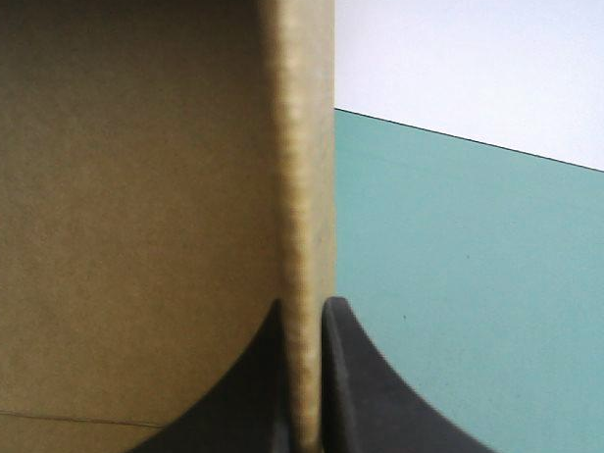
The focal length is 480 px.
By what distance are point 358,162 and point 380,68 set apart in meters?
0.108

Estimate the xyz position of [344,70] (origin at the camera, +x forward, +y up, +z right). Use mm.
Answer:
(533, 174, 47)

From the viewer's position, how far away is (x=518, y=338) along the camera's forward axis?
0.427m

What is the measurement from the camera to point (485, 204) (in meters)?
0.489

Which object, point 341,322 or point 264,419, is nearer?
point 264,419

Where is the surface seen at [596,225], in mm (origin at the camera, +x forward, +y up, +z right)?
(478, 2, 289)

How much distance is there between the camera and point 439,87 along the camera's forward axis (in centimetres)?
51.8

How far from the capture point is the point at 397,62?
517 mm

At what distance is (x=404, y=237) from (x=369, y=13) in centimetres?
23.9

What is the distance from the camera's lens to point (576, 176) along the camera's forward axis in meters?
0.505

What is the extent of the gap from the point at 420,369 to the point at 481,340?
6.1 centimetres

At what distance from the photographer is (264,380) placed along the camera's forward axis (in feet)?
0.270

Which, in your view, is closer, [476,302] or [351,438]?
[351,438]

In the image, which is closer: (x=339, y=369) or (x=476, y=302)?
(x=339, y=369)

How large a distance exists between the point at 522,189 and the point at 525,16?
17.3 centimetres

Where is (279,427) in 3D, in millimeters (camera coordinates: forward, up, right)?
(69, -28, -3)

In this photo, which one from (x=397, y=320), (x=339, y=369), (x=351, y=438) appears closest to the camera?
(x=351, y=438)

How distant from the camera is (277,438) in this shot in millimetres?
66

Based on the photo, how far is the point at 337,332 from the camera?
0.327 ft

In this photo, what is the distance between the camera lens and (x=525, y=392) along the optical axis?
1.333 feet

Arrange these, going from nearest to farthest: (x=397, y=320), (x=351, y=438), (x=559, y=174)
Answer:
1. (x=351, y=438)
2. (x=397, y=320)
3. (x=559, y=174)

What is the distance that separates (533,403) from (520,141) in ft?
0.882

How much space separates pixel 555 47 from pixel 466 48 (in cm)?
8.6
